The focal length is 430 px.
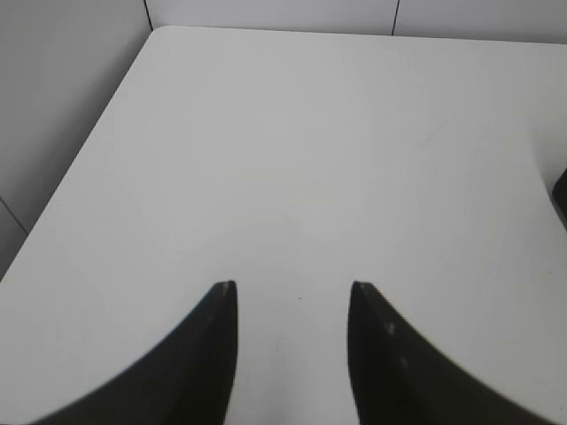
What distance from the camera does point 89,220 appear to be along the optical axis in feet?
1.340

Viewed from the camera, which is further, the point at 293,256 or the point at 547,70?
the point at 547,70

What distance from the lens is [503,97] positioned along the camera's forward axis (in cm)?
53.6

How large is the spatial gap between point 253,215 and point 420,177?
17.6cm

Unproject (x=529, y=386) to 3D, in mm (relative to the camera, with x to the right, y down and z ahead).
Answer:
(178, 136, 317)

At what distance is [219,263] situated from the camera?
0.379 m

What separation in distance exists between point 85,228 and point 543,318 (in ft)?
1.305

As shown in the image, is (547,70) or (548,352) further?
(547,70)

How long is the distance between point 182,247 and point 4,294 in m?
0.145

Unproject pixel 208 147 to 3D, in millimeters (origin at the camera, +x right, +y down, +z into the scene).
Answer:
(-82, -55, 475)

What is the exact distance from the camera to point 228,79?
0.559 metres

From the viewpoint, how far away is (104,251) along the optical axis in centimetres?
38.6

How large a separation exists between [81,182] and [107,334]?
17.2cm

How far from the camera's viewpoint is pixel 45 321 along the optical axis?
1.130 feet

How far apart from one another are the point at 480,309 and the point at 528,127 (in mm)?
254

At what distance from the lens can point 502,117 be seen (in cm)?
51.1

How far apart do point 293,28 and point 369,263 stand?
41.6 centimetres

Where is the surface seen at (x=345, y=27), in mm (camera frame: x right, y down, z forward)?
(93, -254, 651)

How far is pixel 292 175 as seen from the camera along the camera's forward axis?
1.471ft

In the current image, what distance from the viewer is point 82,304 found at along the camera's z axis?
0.353 metres
